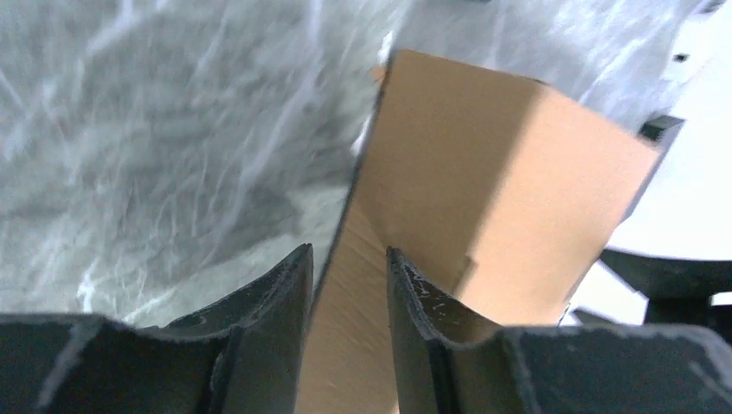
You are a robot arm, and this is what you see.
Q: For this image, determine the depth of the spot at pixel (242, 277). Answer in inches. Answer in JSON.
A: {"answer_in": 6.1}
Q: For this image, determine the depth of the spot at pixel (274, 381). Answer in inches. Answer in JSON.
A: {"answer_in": 3.4}
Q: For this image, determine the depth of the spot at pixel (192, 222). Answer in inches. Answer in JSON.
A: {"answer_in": 5.0}
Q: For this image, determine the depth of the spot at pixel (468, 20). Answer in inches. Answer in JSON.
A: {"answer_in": 6.6}
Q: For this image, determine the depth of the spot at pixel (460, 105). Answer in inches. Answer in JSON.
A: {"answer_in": 5.1}
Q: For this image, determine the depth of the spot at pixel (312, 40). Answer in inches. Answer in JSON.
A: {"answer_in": 4.9}
